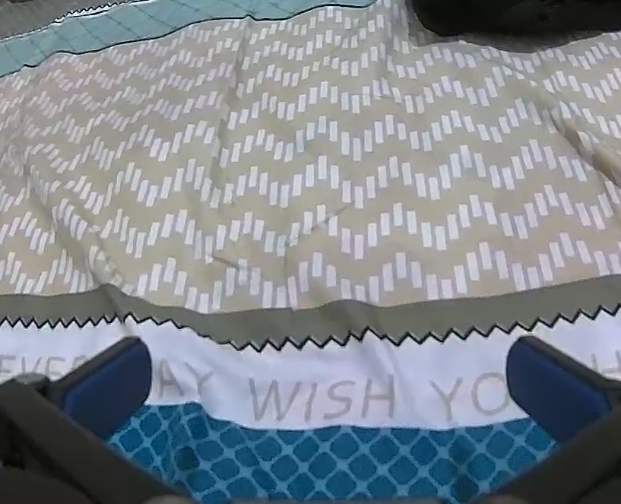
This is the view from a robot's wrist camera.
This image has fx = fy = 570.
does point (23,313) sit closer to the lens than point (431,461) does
No
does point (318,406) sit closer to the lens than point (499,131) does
Yes
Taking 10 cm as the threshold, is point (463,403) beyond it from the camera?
Yes
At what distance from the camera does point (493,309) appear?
24.0 cm
